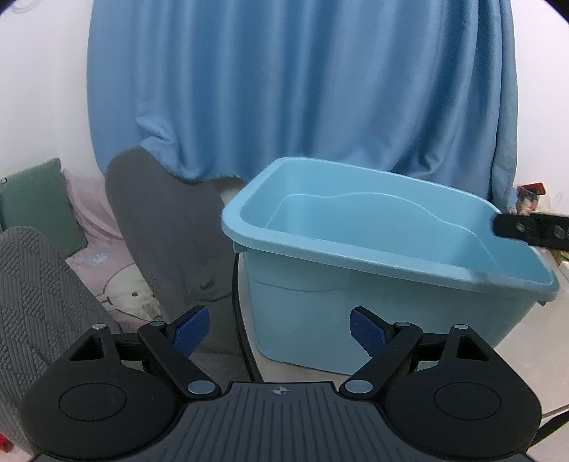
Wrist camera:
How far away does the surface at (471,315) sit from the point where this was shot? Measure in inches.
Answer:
6.9
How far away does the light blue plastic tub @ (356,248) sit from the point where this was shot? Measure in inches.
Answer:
6.6
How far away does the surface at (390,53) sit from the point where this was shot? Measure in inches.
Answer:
22.1
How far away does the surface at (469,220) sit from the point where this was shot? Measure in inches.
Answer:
12.5
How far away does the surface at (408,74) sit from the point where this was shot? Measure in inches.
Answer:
22.1
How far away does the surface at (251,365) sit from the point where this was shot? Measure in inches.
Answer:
11.3
